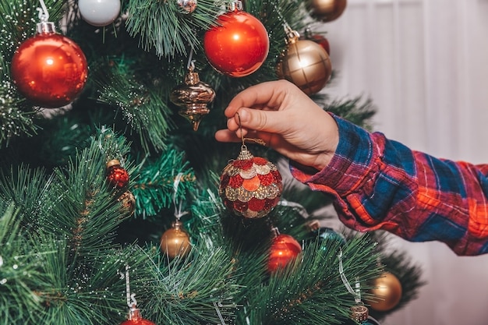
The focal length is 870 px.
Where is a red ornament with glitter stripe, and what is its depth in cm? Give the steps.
Location: (250, 185)
Opposite edges: (241, 148), (259, 217)
Size in the image = sqrt((259 - 241)**2 + (217 - 148)**2) = 71 px
True size ~ 7.6 cm
Distance = focal length * true size / size in the image = 870 * 7.6 / 71 = 93.1 cm
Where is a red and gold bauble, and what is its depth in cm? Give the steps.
Location: (49, 68)
Opposite edges: (37, 24), (61, 106)
Size in the image = sqrt((61 - 37)**2 + (106 - 24)**2) = 85 px
True size ~ 7.8 cm
Distance = focal length * true size / size in the image = 870 * 7.8 / 85 = 79.8 cm
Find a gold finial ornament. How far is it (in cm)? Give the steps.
Location: (192, 98)
Opposite edges: (190, 67), (195, 130)
Size in the image = sqrt((195 - 190)**2 + (130 - 67)**2) = 63 px
True size ~ 6.8 cm
Distance = focal length * true size / size in the image = 870 * 6.8 / 63 = 93.9 cm
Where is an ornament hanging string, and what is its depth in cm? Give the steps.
Location: (348, 284)
Opposite edges: (339, 250), (360, 303)
Size in the image = sqrt((360 - 339)**2 + (303 - 250)**2) = 57 px
True size ~ 6.1 cm
Distance = focal length * true size / size in the image = 870 * 6.1 / 57 = 93.1 cm
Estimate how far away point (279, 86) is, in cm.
100.8
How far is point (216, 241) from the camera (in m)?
1.011
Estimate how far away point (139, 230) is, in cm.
109.1
